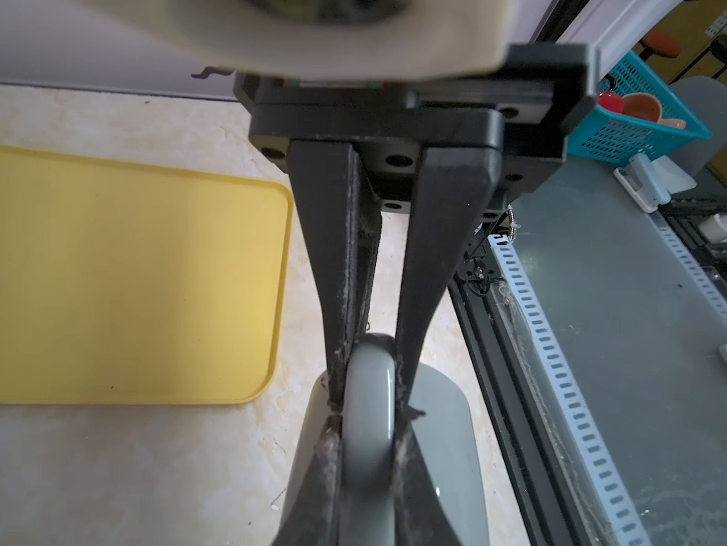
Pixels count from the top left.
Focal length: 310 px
distance from camera to the point at (533, 169) (inches): 3.9
more remote of the point at (201, 478) and the point at (26, 237): point at (26, 237)
the point at (248, 528)-to-point at (200, 137) depth gap (inches): 7.2
the point at (115, 268) depth (inches): 13.2
